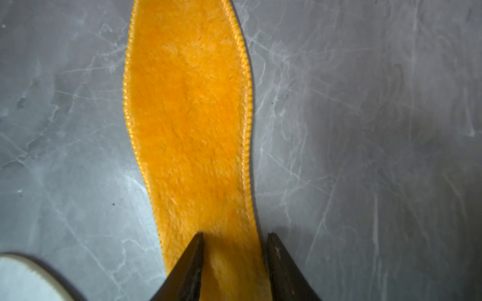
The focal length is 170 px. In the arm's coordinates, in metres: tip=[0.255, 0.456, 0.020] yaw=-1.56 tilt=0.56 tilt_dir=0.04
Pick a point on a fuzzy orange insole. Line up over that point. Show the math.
Fuzzy orange insole: pixel (188, 92)
Going straight down, the gripper lands at: (237, 242)
Error right in the picture: about -0.031 m
Error up in the picture: about 0.083 m
Picture right, in the arm's axes = (cos(yaw), sin(yaw)) = (cos(-1.56), sin(-1.56)) = (0.011, -1.000)
Picture up, in the arm's axes = (-sin(yaw), cos(yaw)) = (1.000, 0.011)
Move = error right * picture right + error up * picture up = -0.031 * (0.011, -1.000) + 0.083 * (1.000, 0.011) = (0.083, 0.032) m
Goal = tip + move = (0.255, 0.456) + (0.083, 0.032) = (0.338, 0.488) m
Length of the move = sqrt(0.083^2 + 0.032^2) = 0.089 m
Lined up already (within 0.02 m)? 0.089 >= 0.02, so no
